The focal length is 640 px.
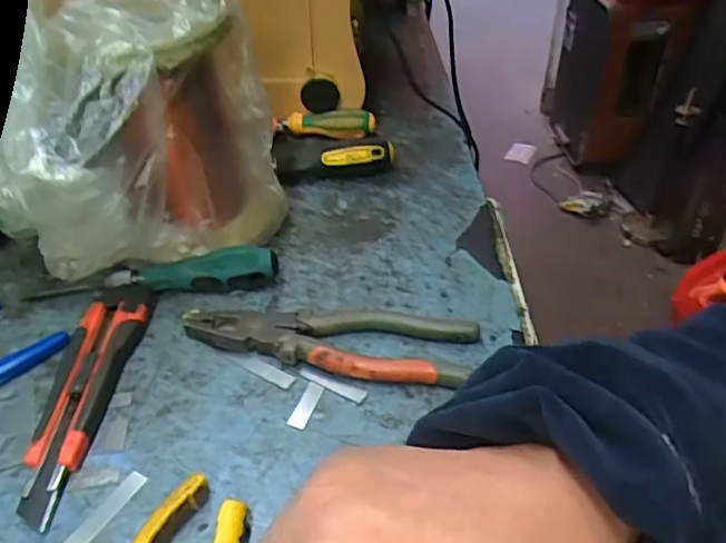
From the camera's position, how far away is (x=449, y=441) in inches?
9.86

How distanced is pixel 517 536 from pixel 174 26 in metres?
0.348

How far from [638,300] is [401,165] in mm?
1259

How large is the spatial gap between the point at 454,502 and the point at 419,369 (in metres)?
0.205

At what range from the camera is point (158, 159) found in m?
0.412

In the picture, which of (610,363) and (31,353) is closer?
(610,363)

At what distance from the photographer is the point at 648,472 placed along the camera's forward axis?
198 mm

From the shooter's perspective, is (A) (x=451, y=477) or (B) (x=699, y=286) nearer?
(A) (x=451, y=477)

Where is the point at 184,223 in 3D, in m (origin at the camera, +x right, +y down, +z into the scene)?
(-0.130, -0.035, 0.471)

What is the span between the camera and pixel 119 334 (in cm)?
42.5

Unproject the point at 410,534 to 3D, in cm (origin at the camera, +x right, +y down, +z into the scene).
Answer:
(1.4, 7.7, 18.9)

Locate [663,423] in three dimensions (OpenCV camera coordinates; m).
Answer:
(0.108, 0.055, 0.232)

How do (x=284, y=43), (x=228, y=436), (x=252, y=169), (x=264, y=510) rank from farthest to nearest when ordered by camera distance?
(x=284, y=43)
(x=252, y=169)
(x=228, y=436)
(x=264, y=510)

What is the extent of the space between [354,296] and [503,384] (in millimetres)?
243

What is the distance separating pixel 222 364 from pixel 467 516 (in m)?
0.263

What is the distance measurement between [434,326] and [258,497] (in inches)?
6.30

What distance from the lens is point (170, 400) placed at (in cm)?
40.4

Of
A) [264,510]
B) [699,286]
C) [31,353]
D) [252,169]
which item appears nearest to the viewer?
[264,510]

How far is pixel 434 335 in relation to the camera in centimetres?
43.8

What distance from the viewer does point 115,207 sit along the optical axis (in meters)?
0.389

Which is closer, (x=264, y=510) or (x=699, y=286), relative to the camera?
(x=264, y=510)

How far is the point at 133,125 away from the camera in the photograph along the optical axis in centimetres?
38.1

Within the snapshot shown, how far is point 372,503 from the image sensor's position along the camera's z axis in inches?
7.81
